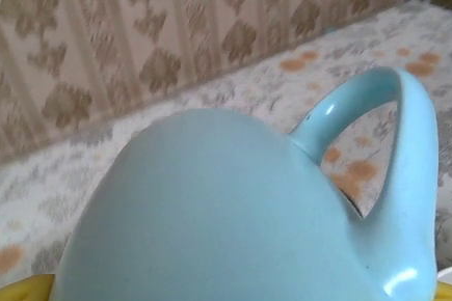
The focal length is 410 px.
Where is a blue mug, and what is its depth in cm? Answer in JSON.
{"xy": [221, 273], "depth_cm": 5.9}
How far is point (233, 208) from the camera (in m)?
0.07
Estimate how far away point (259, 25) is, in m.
0.65
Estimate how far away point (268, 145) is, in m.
0.09
